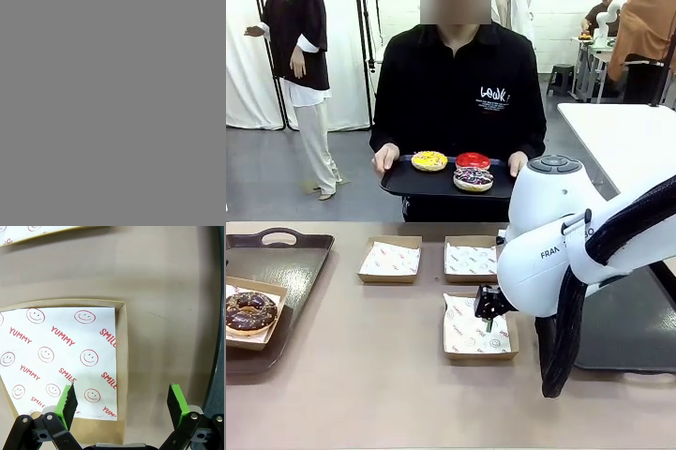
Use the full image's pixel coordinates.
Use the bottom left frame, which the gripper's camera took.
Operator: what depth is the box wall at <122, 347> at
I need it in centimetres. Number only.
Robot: 15.8
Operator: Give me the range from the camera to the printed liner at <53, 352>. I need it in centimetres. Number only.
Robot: 16.3
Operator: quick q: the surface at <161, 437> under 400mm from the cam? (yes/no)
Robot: Yes
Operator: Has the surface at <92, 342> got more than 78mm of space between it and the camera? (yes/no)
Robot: Yes
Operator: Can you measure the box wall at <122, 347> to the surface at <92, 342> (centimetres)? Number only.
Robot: 2.9
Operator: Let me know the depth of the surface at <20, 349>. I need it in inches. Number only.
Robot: 6.0
